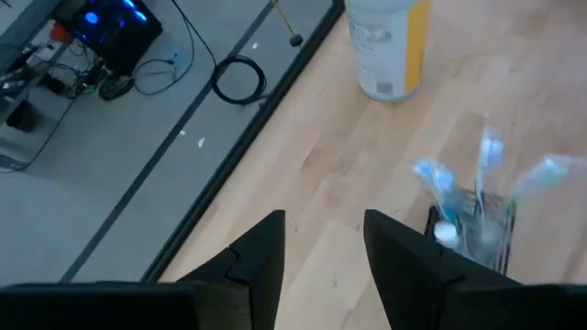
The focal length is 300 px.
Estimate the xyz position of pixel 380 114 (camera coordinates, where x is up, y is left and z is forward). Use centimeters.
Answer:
(9.1, -14.3, 50.4)

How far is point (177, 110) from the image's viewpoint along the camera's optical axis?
185.9cm

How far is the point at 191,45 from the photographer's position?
2.06 metres

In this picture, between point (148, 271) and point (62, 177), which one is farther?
point (62, 177)

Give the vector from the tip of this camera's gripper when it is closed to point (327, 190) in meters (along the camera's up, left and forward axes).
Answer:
(-0.017, -0.042, 0.372)

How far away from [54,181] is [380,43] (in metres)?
2.36

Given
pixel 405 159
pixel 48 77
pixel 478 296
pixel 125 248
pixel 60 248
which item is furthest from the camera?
pixel 48 77

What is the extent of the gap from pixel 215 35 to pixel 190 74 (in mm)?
337

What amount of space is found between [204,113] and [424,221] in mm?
1596

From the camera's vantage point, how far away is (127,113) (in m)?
2.00

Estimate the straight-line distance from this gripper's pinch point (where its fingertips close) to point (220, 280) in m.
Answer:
0.06

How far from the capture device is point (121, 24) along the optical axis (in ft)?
6.57

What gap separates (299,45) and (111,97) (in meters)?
1.40

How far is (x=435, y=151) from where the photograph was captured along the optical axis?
45.3cm

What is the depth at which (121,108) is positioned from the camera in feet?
6.69

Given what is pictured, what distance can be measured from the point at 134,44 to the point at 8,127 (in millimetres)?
1314

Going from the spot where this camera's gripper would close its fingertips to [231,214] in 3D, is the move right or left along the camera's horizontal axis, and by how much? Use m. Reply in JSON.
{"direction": "left", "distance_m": 0.122}

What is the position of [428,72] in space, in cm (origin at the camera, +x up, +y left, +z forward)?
(16.3, -22.8, 50.6)

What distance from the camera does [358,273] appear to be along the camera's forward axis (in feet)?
1.38

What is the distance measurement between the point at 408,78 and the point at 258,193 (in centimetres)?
30.7

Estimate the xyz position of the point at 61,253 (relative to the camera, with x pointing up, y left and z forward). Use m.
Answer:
(-0.500, 1.367, 1.716)

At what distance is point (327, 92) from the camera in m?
0.55

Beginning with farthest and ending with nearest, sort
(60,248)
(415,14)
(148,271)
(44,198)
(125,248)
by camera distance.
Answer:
(44,198) → (60,248) → (125,248) → (148,271) → (415,14)

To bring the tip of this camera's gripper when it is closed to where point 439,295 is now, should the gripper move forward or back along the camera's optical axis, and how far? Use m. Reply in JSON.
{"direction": "back", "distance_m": 0.051}

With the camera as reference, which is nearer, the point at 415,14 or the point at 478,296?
the point at 478,296

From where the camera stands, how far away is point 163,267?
509 millimetres
